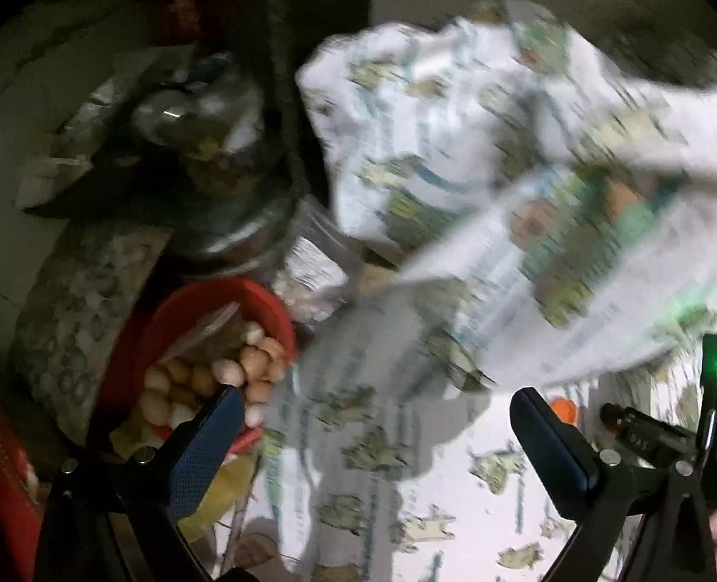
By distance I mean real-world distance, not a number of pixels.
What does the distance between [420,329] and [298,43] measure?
278 millimetres

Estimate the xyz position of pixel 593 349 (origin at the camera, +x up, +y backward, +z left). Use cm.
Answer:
(-2.7, -11.4, -10.7)

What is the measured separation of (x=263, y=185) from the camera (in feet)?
1.007

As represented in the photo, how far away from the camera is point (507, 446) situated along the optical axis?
0.737ft

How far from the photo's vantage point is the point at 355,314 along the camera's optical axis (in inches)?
6.63

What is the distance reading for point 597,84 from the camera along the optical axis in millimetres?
79

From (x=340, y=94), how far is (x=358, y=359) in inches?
8.72

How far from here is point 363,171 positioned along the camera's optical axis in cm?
23.3

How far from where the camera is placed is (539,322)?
126 mm

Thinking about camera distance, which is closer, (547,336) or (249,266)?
(547,336)

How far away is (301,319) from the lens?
1.446 feet

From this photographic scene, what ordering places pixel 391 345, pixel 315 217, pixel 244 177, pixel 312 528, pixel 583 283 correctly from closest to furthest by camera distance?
pixel 583 283 < pixel 391 345 < pixel 312 528 < pixel 244 177 < pixel 315 217

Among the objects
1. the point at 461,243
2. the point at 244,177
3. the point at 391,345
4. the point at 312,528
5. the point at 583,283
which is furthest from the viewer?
the point at 244,177

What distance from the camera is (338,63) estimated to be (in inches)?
8.85

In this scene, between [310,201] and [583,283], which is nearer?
[583,283]

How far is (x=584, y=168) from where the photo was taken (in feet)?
0.311

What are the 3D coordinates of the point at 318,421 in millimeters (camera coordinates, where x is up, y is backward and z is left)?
(-100, -228, 32)

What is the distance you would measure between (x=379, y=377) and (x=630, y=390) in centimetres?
28.9

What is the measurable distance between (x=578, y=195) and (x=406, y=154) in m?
0.142

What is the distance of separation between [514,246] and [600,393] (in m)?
0.239

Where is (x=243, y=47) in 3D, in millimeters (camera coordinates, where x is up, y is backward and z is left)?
(231, -219, 113)

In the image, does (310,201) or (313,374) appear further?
(310,201)

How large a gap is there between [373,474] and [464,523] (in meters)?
0.088
